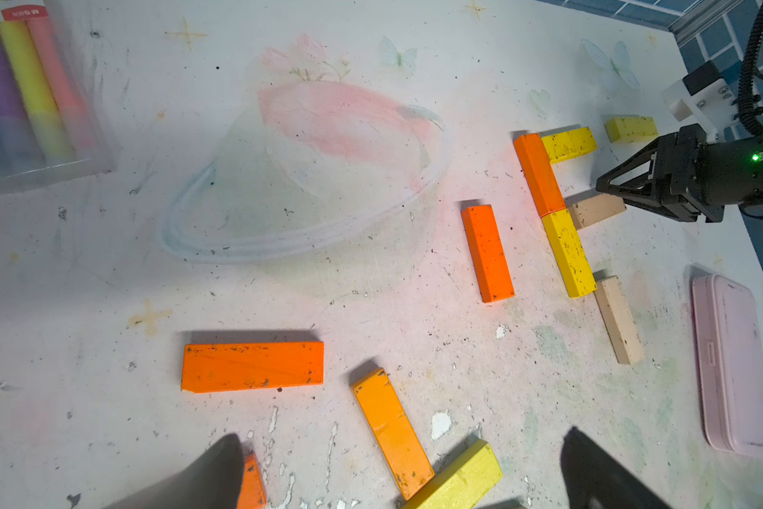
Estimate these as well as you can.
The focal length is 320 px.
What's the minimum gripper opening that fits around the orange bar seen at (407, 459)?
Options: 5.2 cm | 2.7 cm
2.7 cm
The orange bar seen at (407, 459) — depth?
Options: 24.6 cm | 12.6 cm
24.6 cm
